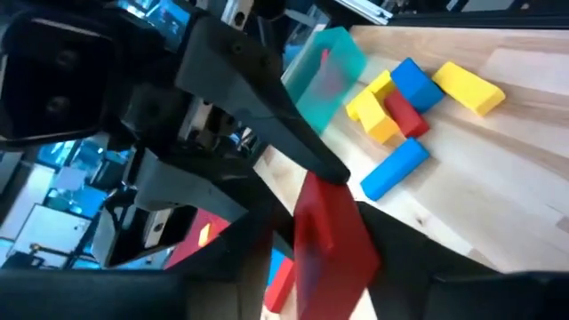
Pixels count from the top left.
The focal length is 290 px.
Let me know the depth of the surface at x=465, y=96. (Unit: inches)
Its depth is about 10.4 in.

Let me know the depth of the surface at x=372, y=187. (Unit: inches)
Its depth is about 12.1 in.

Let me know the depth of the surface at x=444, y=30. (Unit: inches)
Its depth is about 13.6 in.

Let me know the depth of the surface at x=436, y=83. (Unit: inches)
Its depth is about 11.8 in.

